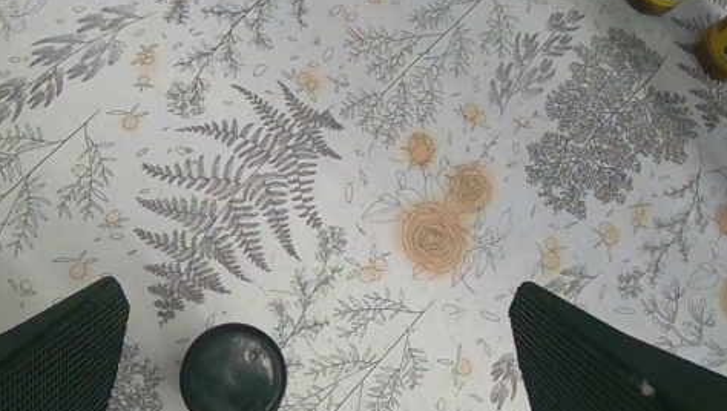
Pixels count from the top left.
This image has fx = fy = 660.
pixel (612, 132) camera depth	17.9 in
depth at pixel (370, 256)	15.2 in
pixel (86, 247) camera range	13.6 in
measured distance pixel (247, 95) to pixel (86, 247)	5.0 in
